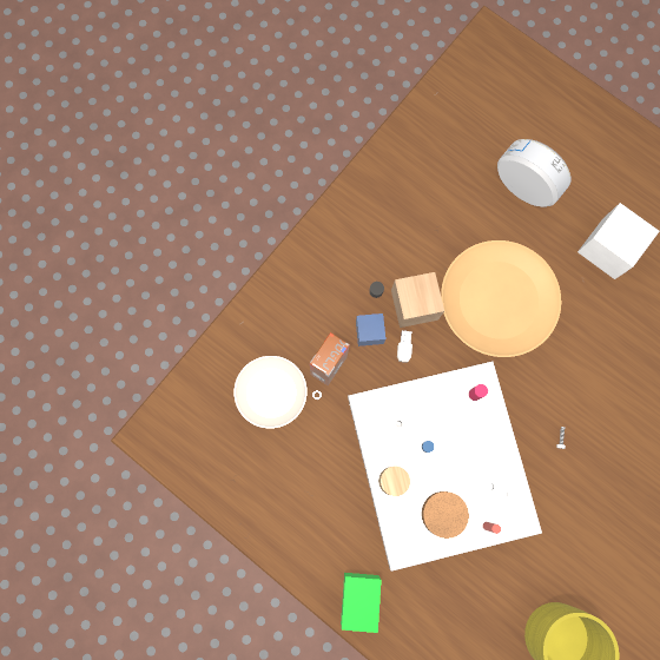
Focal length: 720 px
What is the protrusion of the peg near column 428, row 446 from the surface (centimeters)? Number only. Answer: 1.0
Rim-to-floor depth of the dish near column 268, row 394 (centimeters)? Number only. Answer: 1.2
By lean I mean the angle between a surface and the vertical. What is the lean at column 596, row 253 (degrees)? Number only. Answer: 0
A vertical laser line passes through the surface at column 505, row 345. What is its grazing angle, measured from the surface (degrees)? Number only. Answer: 67
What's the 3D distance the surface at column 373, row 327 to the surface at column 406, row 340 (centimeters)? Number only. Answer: 4.6
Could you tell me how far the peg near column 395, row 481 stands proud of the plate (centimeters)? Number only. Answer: 3.3
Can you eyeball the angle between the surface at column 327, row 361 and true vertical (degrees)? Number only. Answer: 89
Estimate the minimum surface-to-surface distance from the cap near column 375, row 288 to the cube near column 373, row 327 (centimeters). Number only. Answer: 2.7
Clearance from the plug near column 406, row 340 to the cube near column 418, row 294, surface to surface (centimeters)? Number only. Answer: 0.6
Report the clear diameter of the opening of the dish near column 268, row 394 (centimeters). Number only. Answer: 8.1
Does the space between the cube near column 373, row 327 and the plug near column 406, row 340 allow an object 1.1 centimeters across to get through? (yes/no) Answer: Yes.
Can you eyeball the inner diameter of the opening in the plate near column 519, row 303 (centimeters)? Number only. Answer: 14.0
